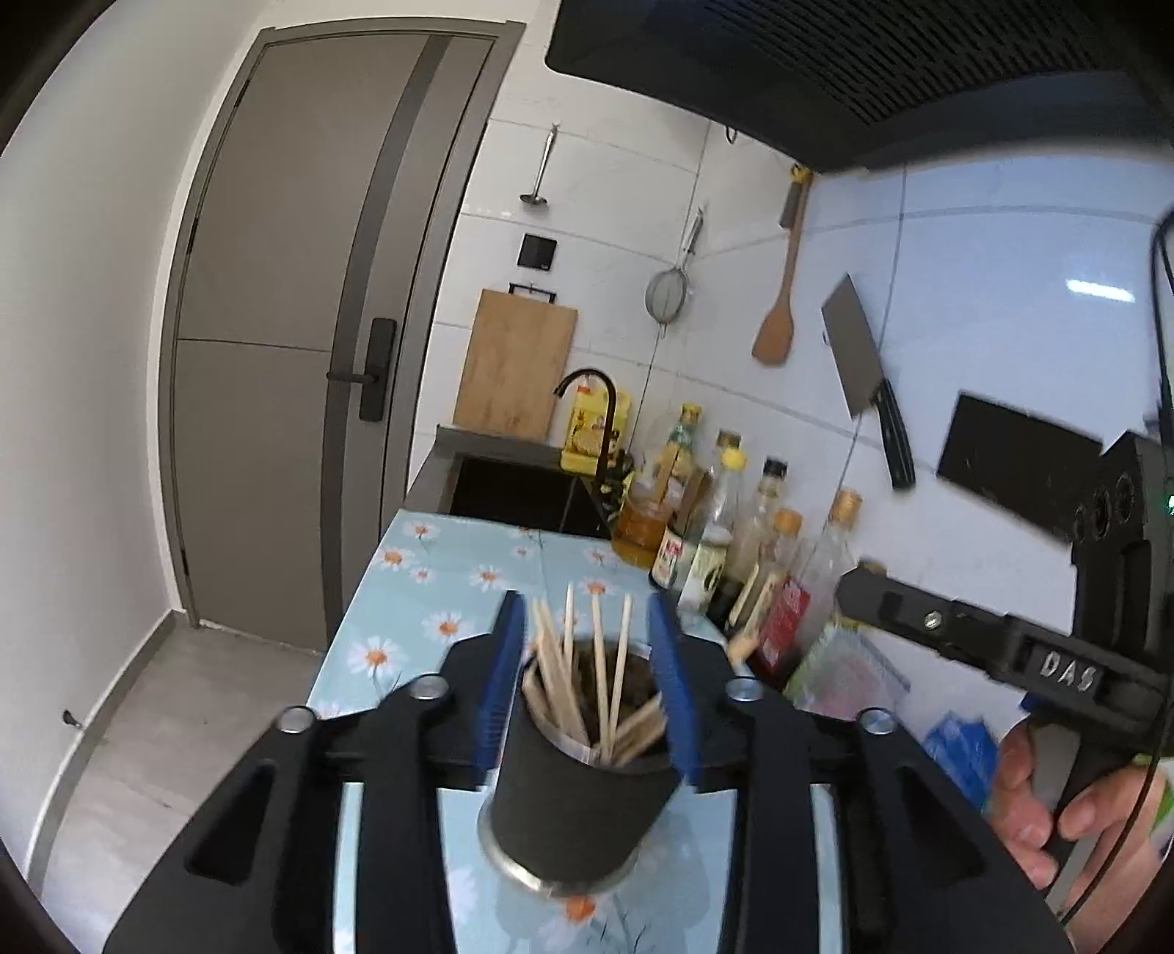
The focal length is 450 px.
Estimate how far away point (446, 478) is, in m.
0.945
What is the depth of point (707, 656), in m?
0.099
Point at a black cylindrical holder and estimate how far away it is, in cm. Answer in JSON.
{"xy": [564, 823], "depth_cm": 19.2}
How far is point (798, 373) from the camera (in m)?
0.605
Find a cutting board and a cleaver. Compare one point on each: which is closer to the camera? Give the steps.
Cutting board: at (515, 362), depth ≈ 113.6 cm
Cleaver: at (850, 336), depth ≈ 48.5 cm
Depths: 48.5 < 113.6
Closer: cleaver
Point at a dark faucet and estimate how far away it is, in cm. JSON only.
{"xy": [585, 372], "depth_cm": 100.8}
